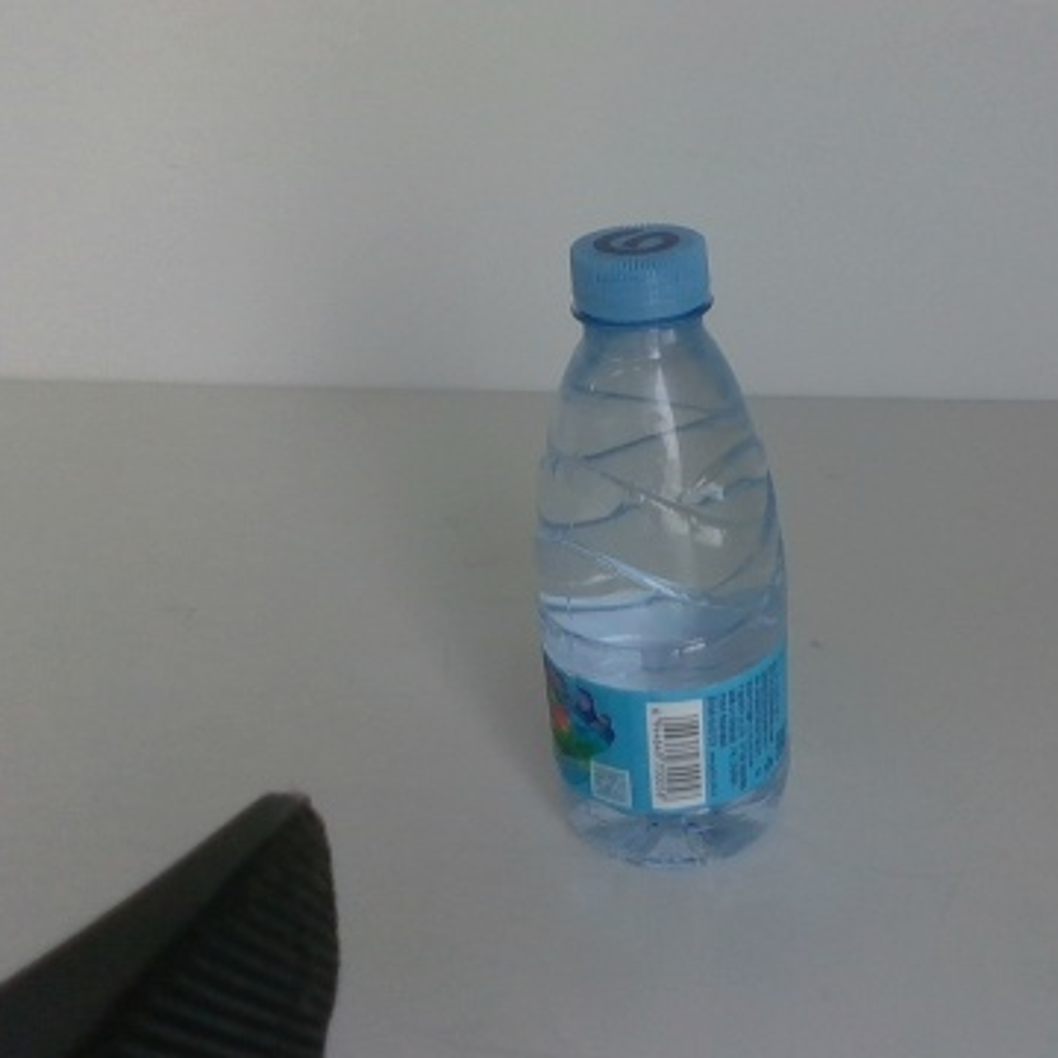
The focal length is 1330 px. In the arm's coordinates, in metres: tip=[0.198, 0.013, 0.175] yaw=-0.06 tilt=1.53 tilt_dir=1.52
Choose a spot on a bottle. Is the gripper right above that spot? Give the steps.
Bottle: at (662, 559)
Going straight down, the gripper lands: below the picture
Error right in the picture ≈ -0.012 m
Error up in the picture ≈ 0.194 m
Picture right, in the arm's axes = (cos(yaw), sin(yaw)) = (cos(-0.06), sin(-0.06)) = (0.998, -0.060)
Picture up, in the arm's axes = (-sin(yaw), cos(yaw)) = (0.060, 0.998)
Move = error right × picture right + error up × picture up = -0.012 × (0.998, -0.060) + 0.194 × (0.060, 0.998) = (0.000, 0.194) m
Target = tip + move = (0.198, 0.013) + (0.000, 0.194) = (0.198, 0.207) m
Distance to move = √(0.000² + 0.194²) = 0.194 m
Lined up (within 0.02 m)? 0.194 ≥ 0.02, so no
